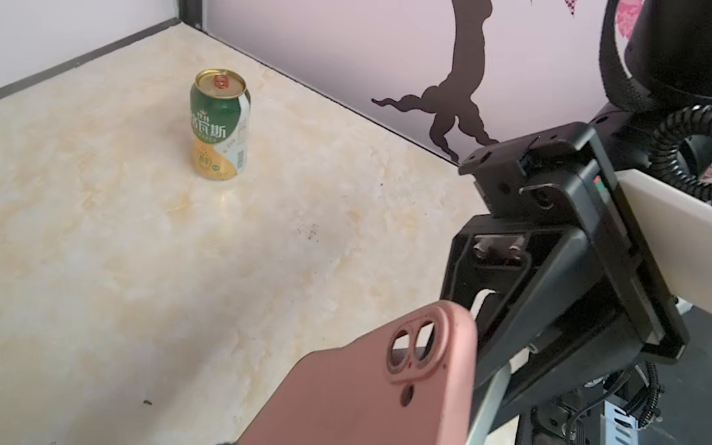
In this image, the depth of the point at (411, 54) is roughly 73.7 centimeters.
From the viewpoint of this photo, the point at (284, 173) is 60.8 centimeters away.
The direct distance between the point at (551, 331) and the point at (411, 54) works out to 64.5 centimeters.
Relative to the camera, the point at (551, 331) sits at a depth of 16.9 centimeters.
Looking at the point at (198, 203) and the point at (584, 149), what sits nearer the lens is the point at (584, 149).
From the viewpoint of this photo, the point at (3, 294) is 41.6 centimeters away.
